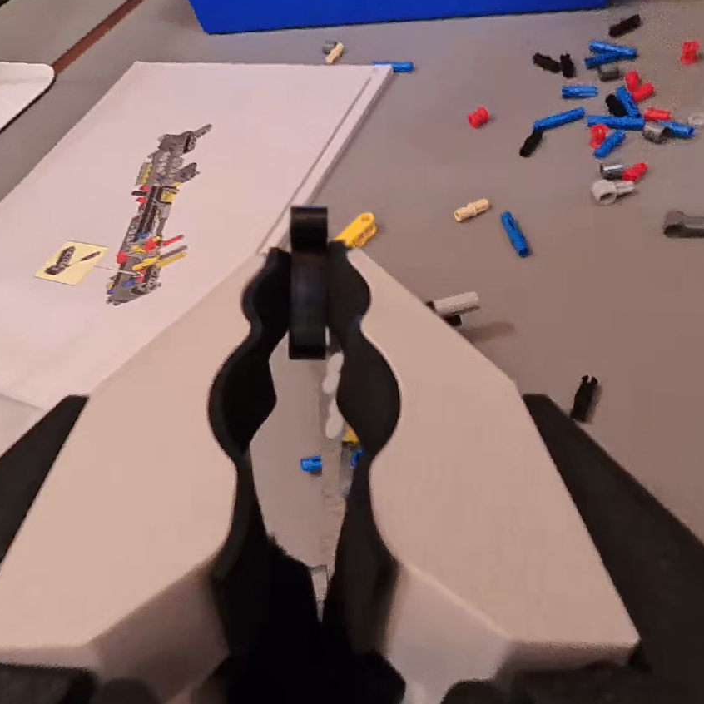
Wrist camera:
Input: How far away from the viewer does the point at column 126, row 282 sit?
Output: Looks like 313 mm.
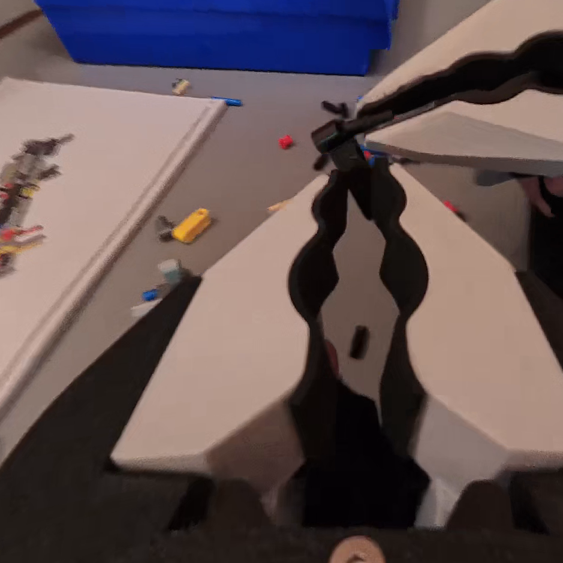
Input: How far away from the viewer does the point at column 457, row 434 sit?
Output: Looks like 67 mm.
